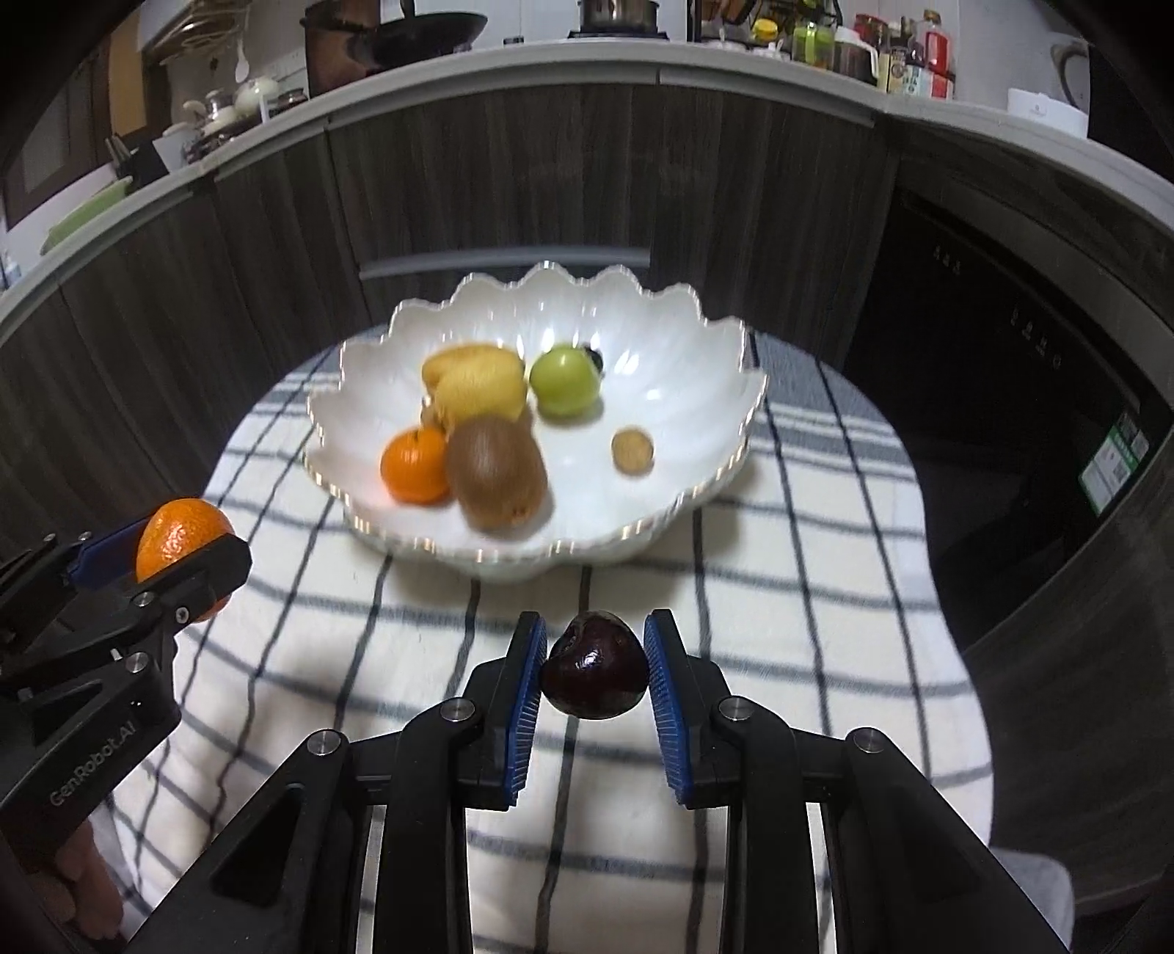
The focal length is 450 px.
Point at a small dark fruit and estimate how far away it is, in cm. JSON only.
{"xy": [596, 667], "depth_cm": 9.9}
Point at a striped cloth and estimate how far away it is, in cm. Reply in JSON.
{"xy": [797, 581], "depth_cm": 23.4}
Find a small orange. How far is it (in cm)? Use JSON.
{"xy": [413, 459], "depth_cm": 24.1}
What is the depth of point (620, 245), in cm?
69.4
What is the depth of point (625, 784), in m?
0.170
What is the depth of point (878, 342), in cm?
62.4
